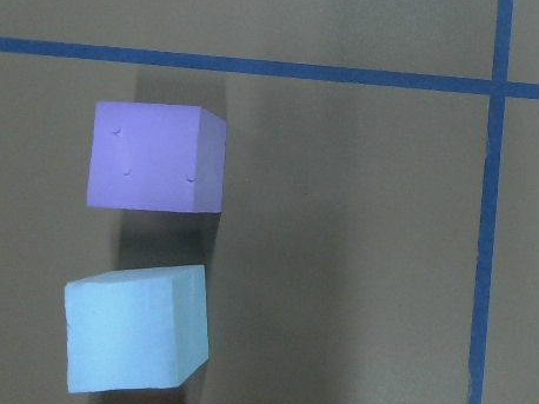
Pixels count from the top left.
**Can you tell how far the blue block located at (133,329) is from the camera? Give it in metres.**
~0.286m

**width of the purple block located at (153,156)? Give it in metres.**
~0.080m

